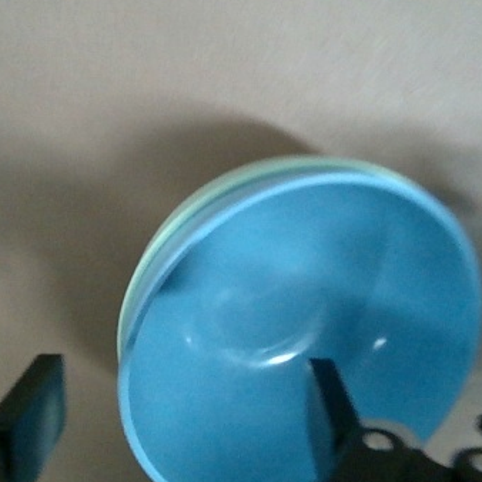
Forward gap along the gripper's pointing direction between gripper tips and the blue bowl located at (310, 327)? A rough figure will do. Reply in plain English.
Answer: Along the gripper's pointing direction, the blue bowl located at (310, 327) lies ahead of the fingertips by 8 cm.
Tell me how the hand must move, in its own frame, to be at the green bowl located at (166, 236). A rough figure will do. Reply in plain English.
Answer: In the gripper's frame, the offset from the fingertips to the green bowl located at (166, 236) is 1 cm left, 5 cm up and 1 cm forward.
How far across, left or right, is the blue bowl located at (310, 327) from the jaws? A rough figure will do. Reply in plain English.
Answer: The side-to-side move that centers the gripper on the blue bowl located at (310, 327) is 5 cm right.
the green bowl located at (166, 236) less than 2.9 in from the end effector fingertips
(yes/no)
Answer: yes
